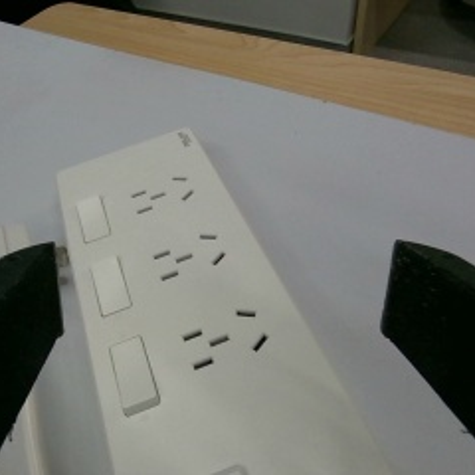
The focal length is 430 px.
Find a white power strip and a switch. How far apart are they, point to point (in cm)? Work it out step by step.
White power strip: pixel (224, 400), depth ≈ 15.4 cm
Switch: pixel (131, 369), depth ≈ 16.6 cm
Gap in the image plane ≈ 3.6 cm
Depth gap = 16.6 − 15.4 = 1.2 cm
Distance = √(gap in the image plane² + depth gap²) = √(3.6² + 1.2²) = 3.8 cm
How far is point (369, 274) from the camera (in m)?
0.204
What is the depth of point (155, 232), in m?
0.210
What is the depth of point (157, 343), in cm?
17.2
